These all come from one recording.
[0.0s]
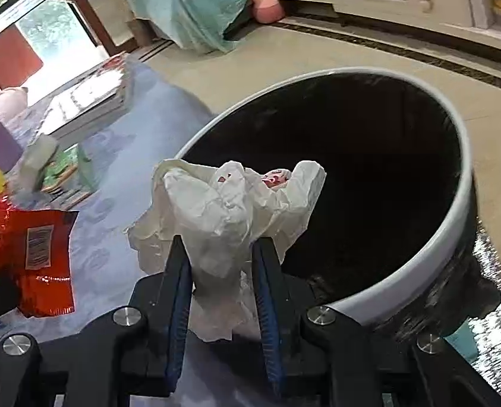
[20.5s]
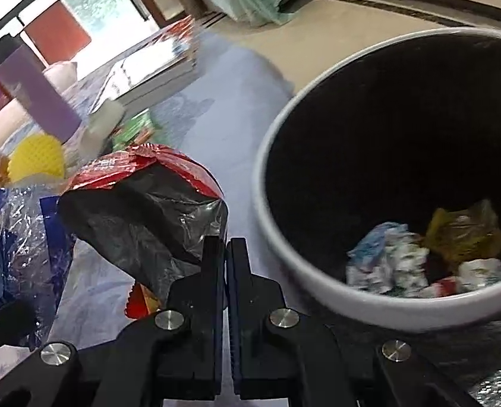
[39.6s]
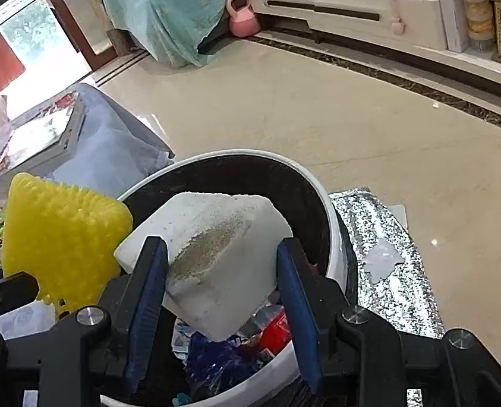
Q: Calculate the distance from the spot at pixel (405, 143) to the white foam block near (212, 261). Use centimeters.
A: Around 88.2 cm.
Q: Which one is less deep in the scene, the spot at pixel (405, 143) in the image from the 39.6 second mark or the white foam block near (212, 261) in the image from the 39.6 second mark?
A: The white foam block near (212, 261) in the image from the 39.6 second mark.
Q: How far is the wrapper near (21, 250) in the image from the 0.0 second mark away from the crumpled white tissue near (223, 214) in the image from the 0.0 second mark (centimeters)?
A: That's roughly 10.5 cm.
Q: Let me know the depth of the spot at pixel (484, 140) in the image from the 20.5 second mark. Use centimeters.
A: About 22.4 cm.
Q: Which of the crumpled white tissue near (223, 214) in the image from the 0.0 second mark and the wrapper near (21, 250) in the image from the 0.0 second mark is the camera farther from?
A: The wrapper is farther.
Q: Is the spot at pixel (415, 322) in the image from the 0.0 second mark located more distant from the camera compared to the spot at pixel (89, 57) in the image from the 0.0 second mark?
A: no
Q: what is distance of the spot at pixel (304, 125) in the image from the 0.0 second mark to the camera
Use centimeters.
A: 28.1 cm, roughly.
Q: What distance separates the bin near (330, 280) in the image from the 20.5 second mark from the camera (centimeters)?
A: It's about 13.6 cm away.
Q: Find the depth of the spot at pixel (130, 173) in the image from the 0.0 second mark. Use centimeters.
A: It's 31.4 cm away.
